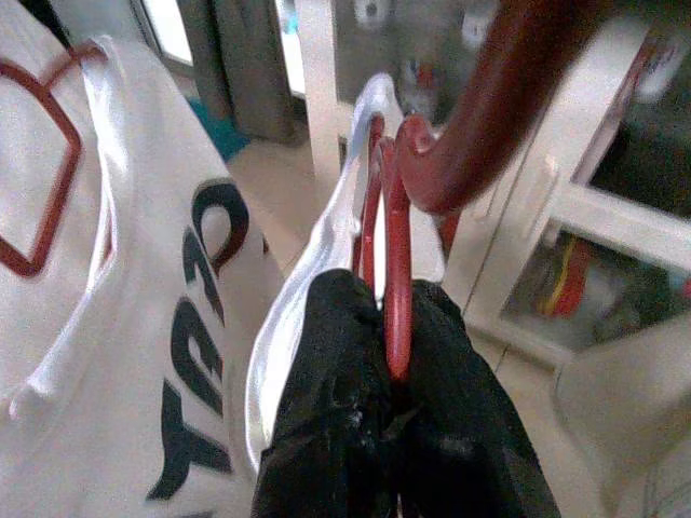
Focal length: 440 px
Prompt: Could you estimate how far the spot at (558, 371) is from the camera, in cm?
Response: 88.3 cm or so.

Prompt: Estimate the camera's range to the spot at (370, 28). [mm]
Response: Looks like 688 mm.

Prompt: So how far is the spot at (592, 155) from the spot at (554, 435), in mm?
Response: About 565 mm apart.

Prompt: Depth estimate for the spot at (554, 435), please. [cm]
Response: 84.8 cm.

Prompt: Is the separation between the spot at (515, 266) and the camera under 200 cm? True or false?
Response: true

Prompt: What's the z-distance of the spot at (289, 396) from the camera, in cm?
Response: Close to 6.5 cm.

